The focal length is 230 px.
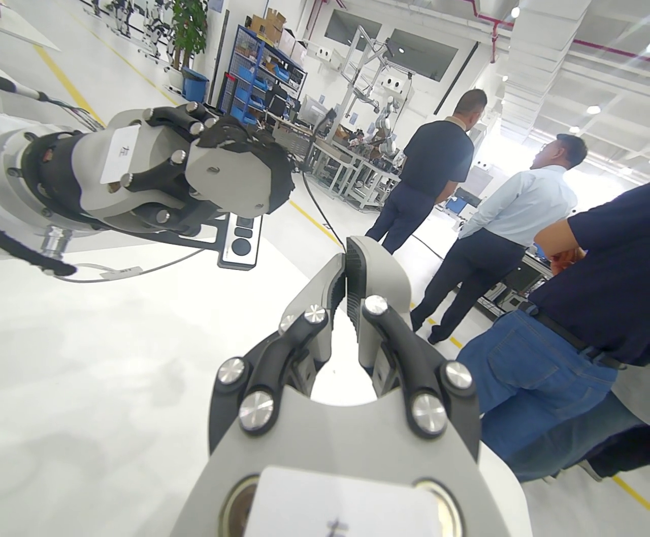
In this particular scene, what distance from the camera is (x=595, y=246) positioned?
2.060 feet

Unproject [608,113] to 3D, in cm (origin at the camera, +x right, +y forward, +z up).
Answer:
(453.7, 387.2, 236.4)

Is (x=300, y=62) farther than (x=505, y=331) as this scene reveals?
Yes

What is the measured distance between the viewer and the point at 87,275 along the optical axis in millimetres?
431

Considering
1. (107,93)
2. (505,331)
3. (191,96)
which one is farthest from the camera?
(191,96)

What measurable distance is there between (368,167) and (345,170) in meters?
0.663

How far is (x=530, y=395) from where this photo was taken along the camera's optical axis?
0.741 meters

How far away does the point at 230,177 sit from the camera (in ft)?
0.405

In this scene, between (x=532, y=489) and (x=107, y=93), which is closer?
(x=532, y=489)

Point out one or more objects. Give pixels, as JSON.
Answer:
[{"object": "zip tie", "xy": [319, 208]}]

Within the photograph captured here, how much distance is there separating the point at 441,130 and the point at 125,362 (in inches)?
78.04

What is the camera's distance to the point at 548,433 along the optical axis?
784 millimetres

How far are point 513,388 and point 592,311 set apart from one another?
347 millimetres

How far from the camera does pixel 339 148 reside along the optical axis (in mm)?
4176

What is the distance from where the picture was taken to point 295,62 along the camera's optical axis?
13.920 feet

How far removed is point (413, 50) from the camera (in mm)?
5171

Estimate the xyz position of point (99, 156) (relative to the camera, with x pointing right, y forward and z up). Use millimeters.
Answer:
(-149, 138, 57)

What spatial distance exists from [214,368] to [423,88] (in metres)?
6.495
